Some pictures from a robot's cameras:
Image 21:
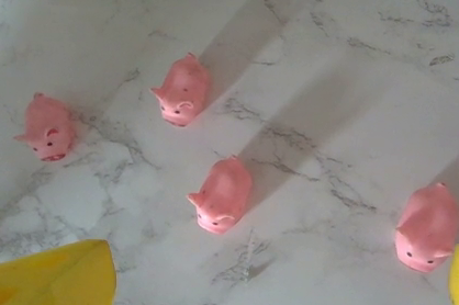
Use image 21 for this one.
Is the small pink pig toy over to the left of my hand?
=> No
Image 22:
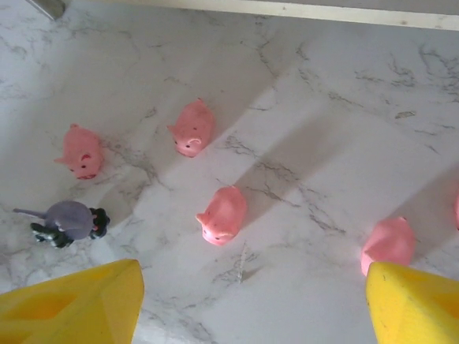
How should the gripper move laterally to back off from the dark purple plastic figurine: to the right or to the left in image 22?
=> Right
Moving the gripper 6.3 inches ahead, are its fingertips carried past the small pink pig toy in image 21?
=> Yes
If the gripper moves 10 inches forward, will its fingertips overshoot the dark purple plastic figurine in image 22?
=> Yes
